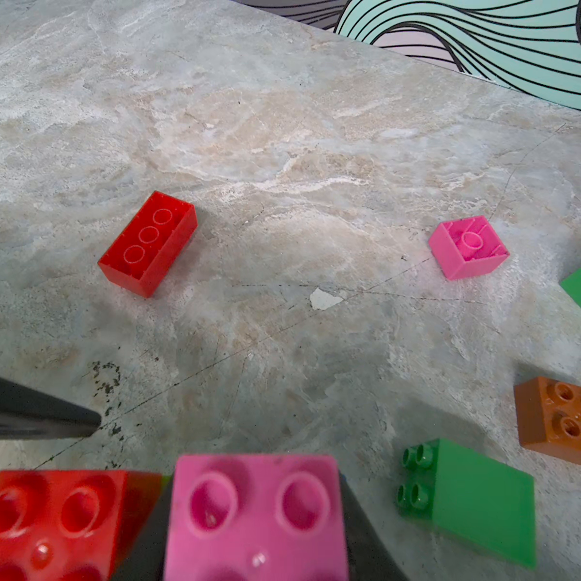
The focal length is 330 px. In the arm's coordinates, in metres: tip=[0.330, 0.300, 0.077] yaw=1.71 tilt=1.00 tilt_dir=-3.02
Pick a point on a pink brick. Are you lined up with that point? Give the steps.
Pink brick: pixel (255, 514)
Where the gripper would land if lowered straight down: (251, 473)
Offset right in the picture ≈ -0.001 m
Offset up in the picture ≈ -0.008 m
Picture right, in the arm's axes = (cos(yaw), sin(yaw)) = (cos(1.71), sin(1.71)) = (-0.139, 0.990)
Picture up, in the arm's axes = (-sin(yaw), cos(yaw)) = (-0.990, -0.139)
Move = offset right × picture right + offset up × picture up = -0.001 × (-0.139, 0.990) + (-0.008) × (-0.990, -0.139) = (0.008, 0.000) m
Goal = tip + move = (0.330, 0.300) + (0.008, 0.000) = (0.338, 0.300) m
Length of the move = √(0.008² + 0.000²) = 0.008 m
Lined up (within 0.02 m)? 0.008 < 0.02, so yes
